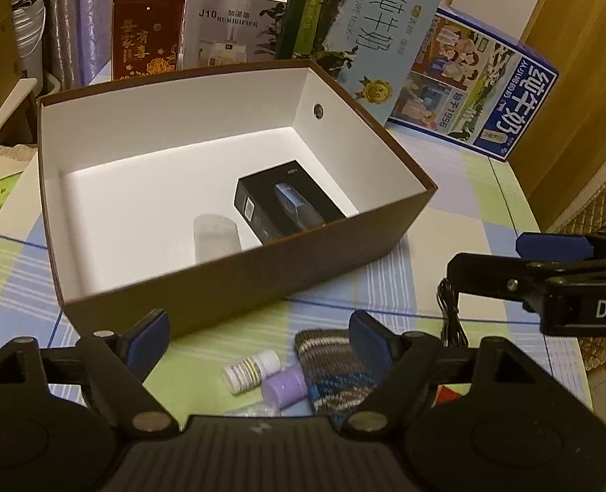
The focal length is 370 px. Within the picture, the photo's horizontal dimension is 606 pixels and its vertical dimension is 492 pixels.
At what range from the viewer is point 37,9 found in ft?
2.825

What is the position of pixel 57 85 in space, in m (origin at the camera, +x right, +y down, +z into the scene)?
(-1.040, -0.688, 1.213)

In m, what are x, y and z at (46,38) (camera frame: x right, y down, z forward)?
(-1.033, -0.853, 1.060)

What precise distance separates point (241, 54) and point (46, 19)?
1.237m

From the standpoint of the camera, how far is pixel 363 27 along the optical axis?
0.440 metres

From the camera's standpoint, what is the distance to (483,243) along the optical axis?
0.501 meters

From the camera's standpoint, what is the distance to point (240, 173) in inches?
17.65

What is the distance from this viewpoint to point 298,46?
1.522 feet

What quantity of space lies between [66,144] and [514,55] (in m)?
0.673

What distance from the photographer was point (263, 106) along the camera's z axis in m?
0.469

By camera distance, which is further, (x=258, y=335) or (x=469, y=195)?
(x=469, y=195)

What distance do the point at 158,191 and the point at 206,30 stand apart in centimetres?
24.2

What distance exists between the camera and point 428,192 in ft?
1.124

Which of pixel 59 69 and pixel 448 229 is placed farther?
pixel 59 69

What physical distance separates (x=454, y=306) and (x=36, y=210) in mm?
491

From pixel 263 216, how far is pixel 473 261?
24.8 cm

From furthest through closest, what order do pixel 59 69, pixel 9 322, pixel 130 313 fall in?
pixel 59 69, pixel 9 322, pixel 130 313

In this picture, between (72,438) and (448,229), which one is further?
(448,229)

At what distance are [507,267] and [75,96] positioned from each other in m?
0.397

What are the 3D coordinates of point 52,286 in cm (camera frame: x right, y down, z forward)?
(-24.3, 4.3, 29.9)

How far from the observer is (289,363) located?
0.332 metres

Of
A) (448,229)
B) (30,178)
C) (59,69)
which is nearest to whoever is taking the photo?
(30,178)

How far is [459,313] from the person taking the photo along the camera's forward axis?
1.368 ft
